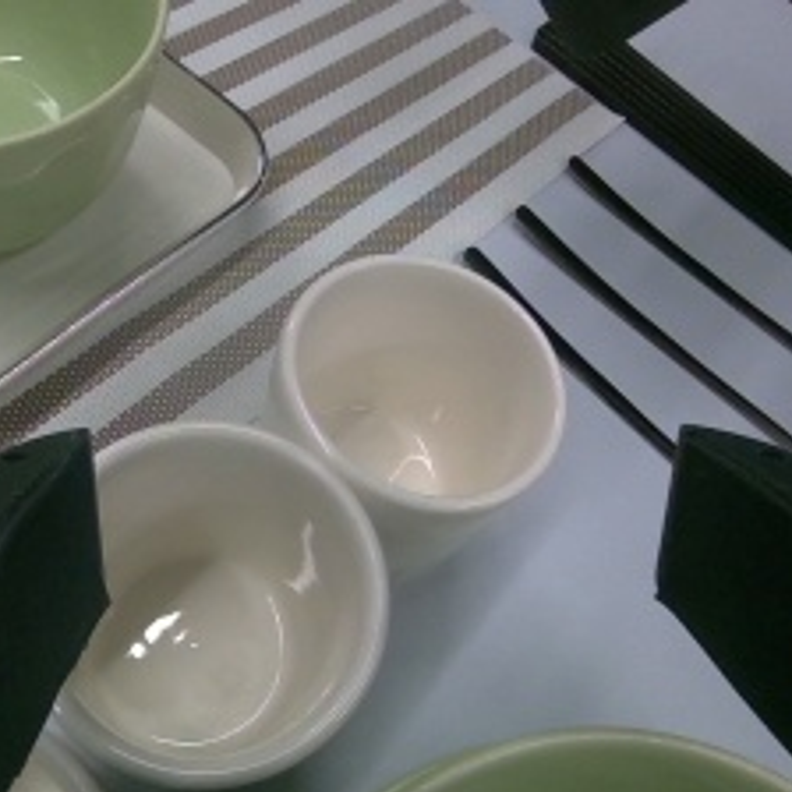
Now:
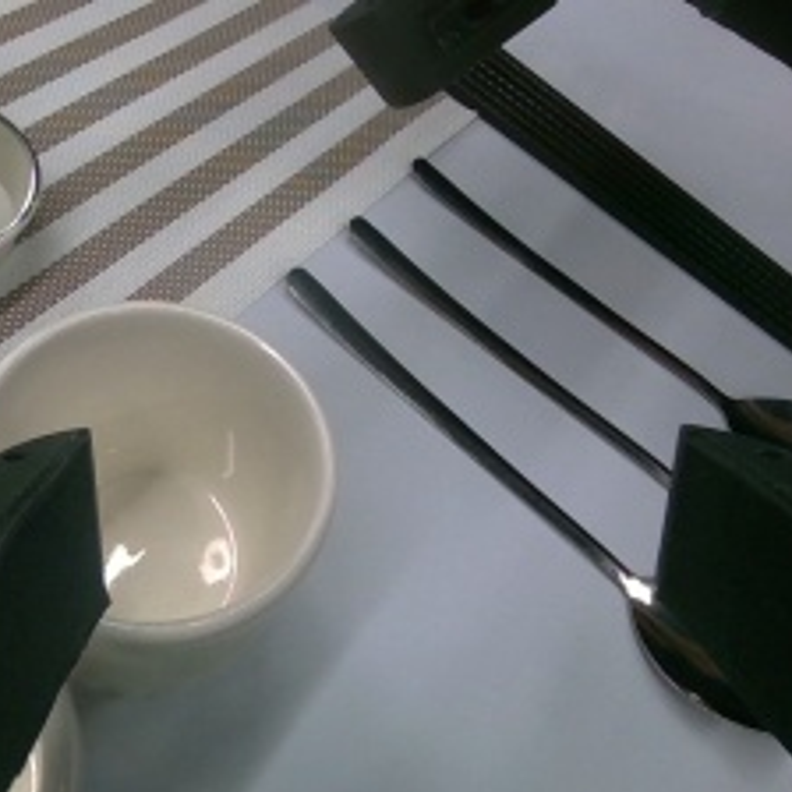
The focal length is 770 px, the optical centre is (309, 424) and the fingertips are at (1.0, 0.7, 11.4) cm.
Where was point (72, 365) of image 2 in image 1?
[347, 306]
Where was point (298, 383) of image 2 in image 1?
[537, 334]
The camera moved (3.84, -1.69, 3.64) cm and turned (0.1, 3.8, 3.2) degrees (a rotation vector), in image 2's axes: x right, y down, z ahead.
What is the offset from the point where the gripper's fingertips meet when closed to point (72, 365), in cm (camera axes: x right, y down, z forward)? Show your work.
Match in image 1: (347, 306)
Lens distortion: small
Corrected for the turn = (347, 306) rotated by (-0.1, -3.8, -3.2) degrees = (289, 307)
Disparity in x = 289 - 72 = 217 px
Pixels from centre = 289 - 309 = -20 px
Depth = (focal length × move right - pixels from centre × move ahead) / disparity = (770 × 3.84 - (-20) × 3.64) / 217 = (2956.8 - (-72.8)) / 217 = 3029.6 / 217 = 14.0 cm
Right of the camera = (x - centre x) × depth / focal length = (72 - 309) × 14.0 / 770 = -4.3 cm
Down from the camera = (y - centre y) × depth / focal length = (365 - 424) × 14.0 / 770 = -1.1 cm
Offset = (right, down, depth) - fingertips = (-4.3, -1.1, 14.0) - (1.0, 0.7, 11.4) = (-5.3, -1.8, 2.6) cm
Between the fingers? no
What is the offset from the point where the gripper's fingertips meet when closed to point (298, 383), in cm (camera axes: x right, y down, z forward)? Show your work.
Match in image 1: (537, 334)
Lens distortion: small
Corrected for the turn = (537, 334) rotated by (-0.1, -3.8, -3.2) degrees = (477, 326)
Disparity in x = 477 - 298 = 179 px
Pixels from centre = 477 - 309 = 168 px
Depth = (focal length × move right - pixels from centre × move ahead) / disparity = (770 × 3.84 - 168 × 3.64) / 179 = (2956.8 - 611.52) / 179 = 2345.28 / 179 = 13.1 cm
Right of the camera = (x - centre x) × depth / focal length = (298 - 309) × 13.1 / 770 = -0.2 cm
Down from the camera = (y - centre y) × depth / focal length = (383 - 424) × 13.1 / 770 = -0.7 cm
Offset = (right, down, depth) - fingertips = (-0.2, -0.7, 13.1) - (1.0, 0.7, 11.4) = (-1.2, -1.4, 1.7) cm
Between the fingers? no
